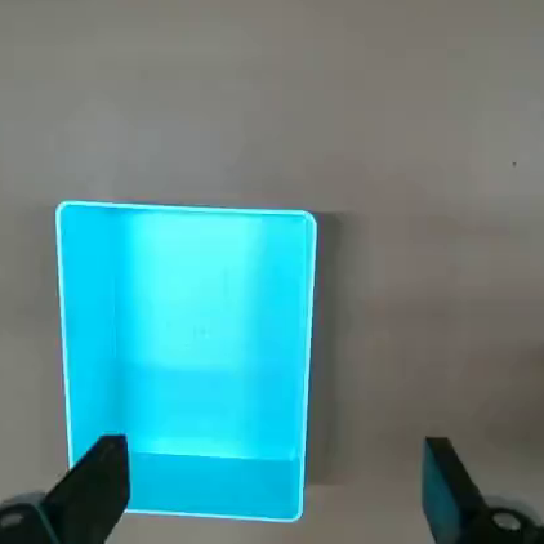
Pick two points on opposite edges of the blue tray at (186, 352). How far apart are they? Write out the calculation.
Real size ≈ 33.7 cm
Edges: (174, 514), (187, 206)
Size in the image = √((187 − 174)² + (514 − 206)²) = 308 px
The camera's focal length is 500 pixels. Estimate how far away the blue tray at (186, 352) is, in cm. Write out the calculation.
Depth = focal length × real size / size in the image = 500 × 33.7 / 308 = 54.7 cm
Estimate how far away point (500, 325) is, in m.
0.57
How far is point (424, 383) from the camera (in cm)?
58.8
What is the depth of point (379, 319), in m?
0.57
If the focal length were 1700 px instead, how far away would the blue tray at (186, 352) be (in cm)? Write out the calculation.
Depth = focal length × real size / size in the image = 1700 × 33.7 / 308 = 186.0 cm
